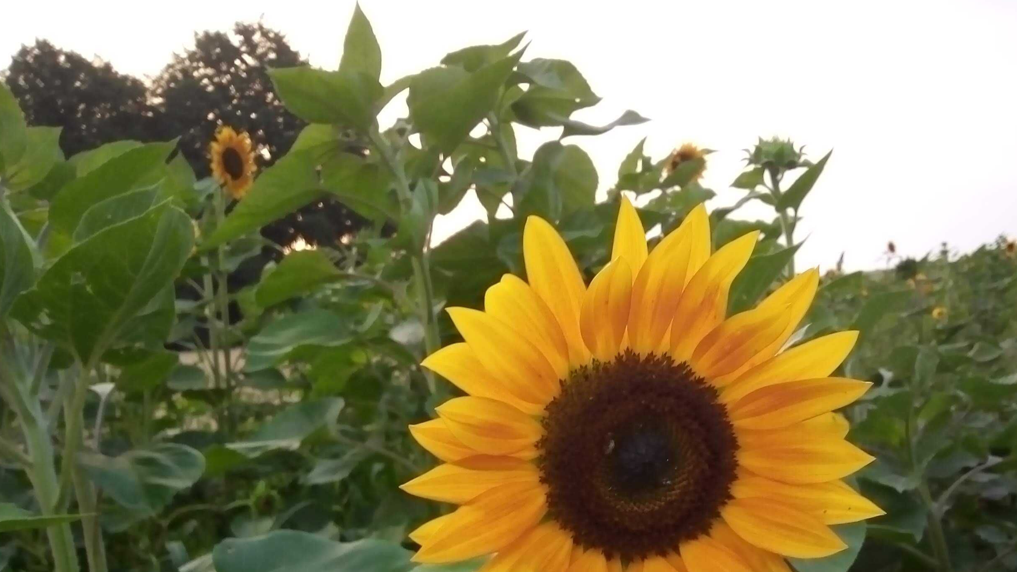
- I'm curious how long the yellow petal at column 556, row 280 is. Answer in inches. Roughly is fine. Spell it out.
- Two inches
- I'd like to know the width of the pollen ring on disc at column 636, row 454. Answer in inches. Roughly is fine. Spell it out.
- Three inches
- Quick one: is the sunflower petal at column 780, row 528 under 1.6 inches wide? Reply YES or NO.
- YES
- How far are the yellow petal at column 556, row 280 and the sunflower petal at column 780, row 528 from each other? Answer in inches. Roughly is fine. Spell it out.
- Five inches
